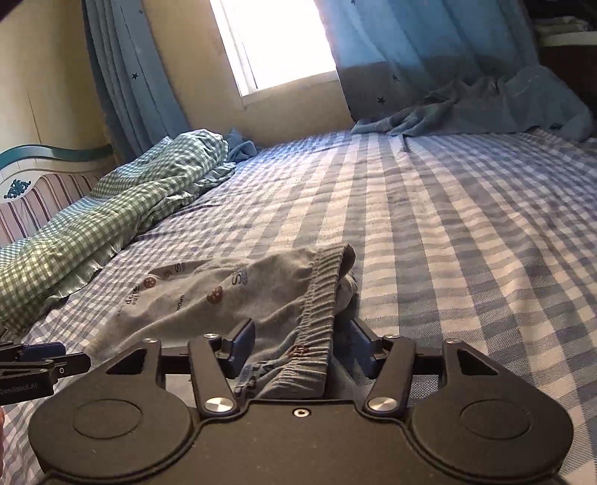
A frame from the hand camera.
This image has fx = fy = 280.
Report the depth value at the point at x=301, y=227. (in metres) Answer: 0.399m.
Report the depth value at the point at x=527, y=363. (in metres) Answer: 0.130m.
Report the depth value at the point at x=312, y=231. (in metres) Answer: 0.379m.
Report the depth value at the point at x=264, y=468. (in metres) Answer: 0.039m.
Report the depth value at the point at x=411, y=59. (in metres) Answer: 0.907m.
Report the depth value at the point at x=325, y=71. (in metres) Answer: 1.033m.
